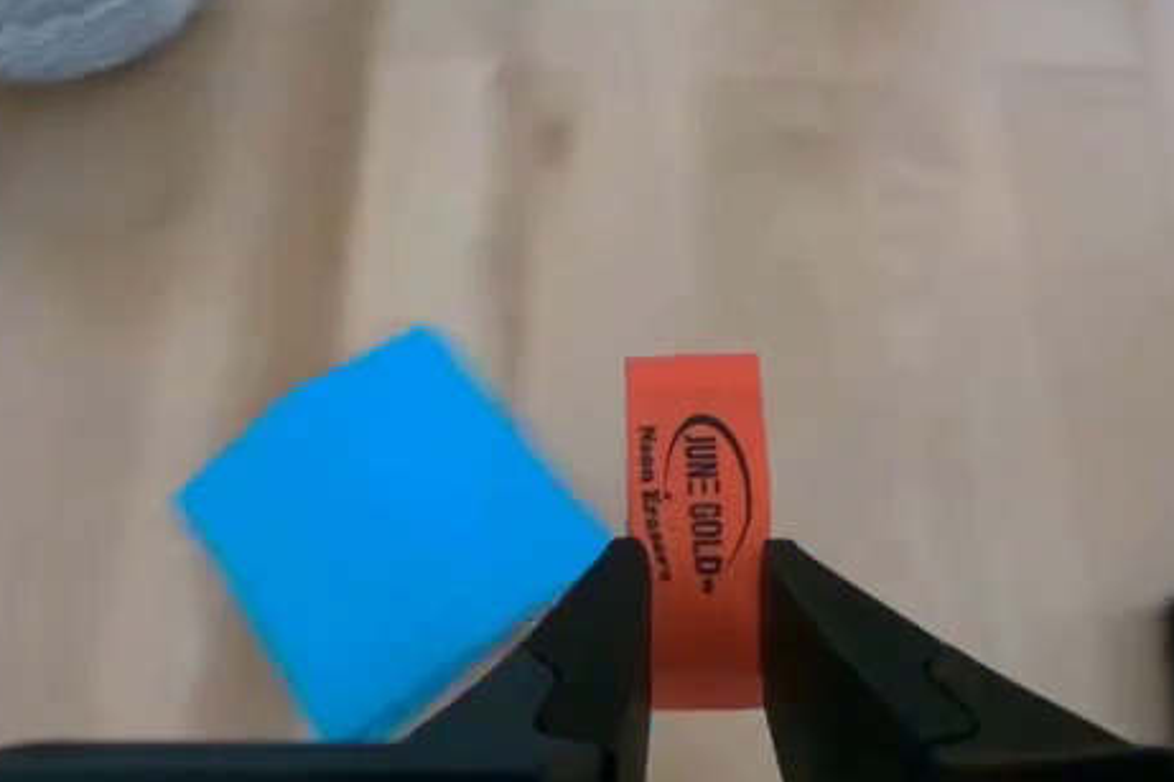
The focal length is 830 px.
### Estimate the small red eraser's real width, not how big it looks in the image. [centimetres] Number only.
1.7

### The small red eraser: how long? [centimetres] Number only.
4.3

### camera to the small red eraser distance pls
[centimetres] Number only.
10.0

